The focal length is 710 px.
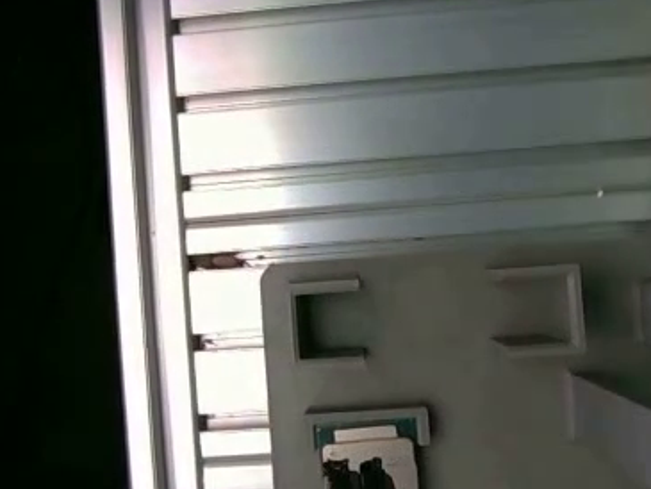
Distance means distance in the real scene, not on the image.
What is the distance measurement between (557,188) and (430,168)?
6.1 centimetres

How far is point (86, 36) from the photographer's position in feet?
3.87

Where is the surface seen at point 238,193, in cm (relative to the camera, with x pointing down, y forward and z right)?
(-2.5, 35.1, -4.4)

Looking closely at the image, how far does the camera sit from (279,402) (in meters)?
0.34

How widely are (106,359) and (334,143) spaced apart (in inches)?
36.80

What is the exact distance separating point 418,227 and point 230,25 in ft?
0.45

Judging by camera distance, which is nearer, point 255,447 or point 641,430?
point 641,430

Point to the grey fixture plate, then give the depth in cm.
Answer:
(500, 397), 33.7 cm

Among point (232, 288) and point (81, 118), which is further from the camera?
point (81, 118)

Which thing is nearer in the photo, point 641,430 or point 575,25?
point 641,430

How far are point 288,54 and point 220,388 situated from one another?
0.17m

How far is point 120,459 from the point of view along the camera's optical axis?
3.833 ft

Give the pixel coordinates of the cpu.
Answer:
(393, 468)

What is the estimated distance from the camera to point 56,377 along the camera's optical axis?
117.2 centimetres

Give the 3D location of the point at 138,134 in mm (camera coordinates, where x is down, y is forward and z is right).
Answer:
(-55, 355, -95)

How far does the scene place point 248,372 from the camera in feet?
1.14

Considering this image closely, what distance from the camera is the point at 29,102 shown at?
3.872 feet

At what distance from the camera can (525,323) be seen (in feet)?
1.10

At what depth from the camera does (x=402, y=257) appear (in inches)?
13.44
